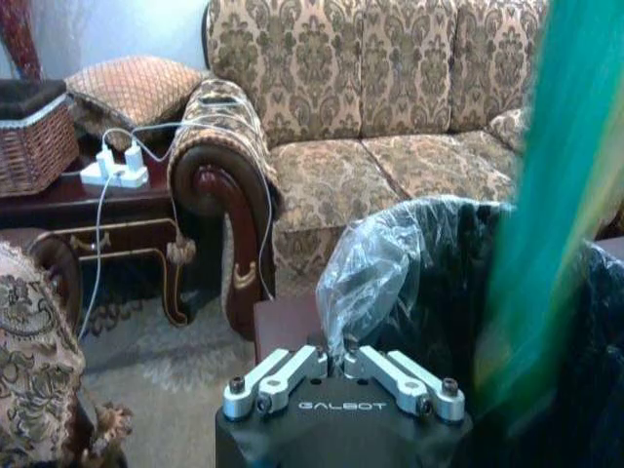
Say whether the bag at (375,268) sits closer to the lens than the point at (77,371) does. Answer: yep
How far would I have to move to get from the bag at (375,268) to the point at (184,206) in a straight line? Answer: Roughly 99.3 cm in a straight line.
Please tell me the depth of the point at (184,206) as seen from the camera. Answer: Estimated at 105.0 cm.
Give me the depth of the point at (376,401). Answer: Depth: 12.5 cm.
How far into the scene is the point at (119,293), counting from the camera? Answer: Roughly 141.8 cm.
